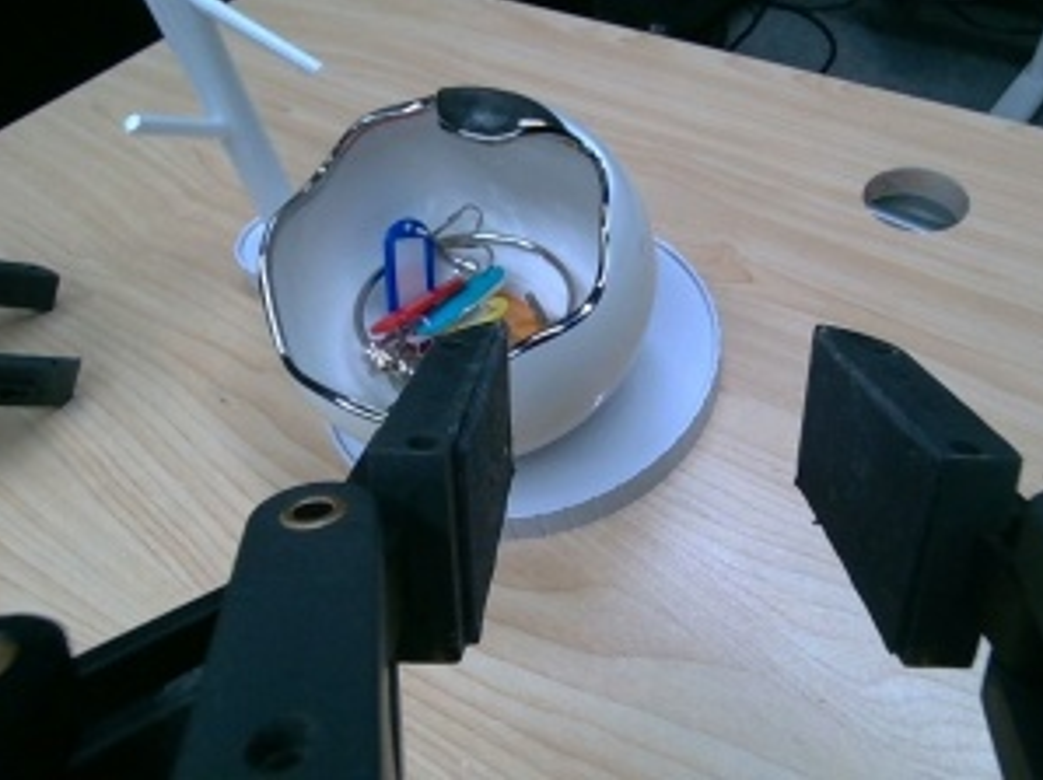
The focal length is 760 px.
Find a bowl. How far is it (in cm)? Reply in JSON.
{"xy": [467, 162], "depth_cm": 30.2}
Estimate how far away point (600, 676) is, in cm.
24.5
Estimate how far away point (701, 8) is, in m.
1.606
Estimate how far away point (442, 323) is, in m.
0.289
